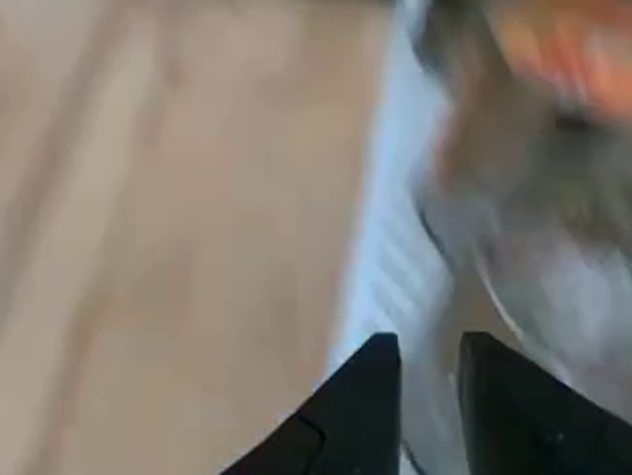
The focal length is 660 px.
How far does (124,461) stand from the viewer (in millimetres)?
325

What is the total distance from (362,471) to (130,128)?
43.4cm

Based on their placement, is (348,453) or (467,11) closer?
(348,453)

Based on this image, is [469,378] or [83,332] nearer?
[469,378]

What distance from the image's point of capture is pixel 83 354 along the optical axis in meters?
0.36

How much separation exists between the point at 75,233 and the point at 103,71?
0.492ft

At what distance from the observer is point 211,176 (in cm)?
44.3

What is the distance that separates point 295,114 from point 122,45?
148 mm

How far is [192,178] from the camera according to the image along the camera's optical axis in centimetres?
44.1

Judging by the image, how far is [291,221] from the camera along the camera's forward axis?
1.403ft

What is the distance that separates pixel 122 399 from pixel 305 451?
0.30 meters

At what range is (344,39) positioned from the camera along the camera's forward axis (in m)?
0.55

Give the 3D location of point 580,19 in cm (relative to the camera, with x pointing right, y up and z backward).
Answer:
(9.0, 7.4, -21.6)

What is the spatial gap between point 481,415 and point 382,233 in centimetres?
16.6

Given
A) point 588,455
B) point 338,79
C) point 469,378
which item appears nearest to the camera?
point 588,455

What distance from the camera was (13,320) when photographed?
0.37 metres

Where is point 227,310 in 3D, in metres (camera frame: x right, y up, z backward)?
(-0.051, -0.042, -0.382)

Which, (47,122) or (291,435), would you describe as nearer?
(291,435)

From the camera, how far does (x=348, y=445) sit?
0.215ft

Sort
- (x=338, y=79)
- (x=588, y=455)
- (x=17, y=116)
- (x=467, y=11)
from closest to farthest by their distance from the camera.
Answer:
(x=588, y=455) < (x=467, y=11) < (x=17, y=116) < (x=338, y=79)

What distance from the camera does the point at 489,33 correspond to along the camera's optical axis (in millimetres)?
206

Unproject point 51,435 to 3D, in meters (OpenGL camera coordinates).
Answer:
(-0.130, -0.098, -0.330)

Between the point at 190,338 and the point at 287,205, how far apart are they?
0.375ft
